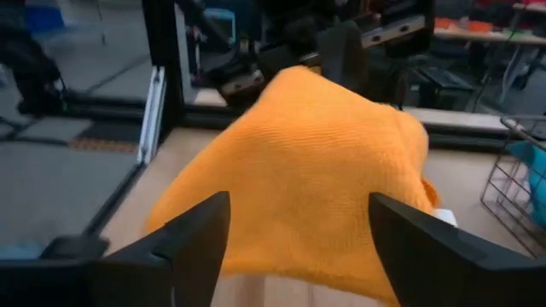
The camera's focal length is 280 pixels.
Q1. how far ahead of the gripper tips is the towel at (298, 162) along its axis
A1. 15 mm

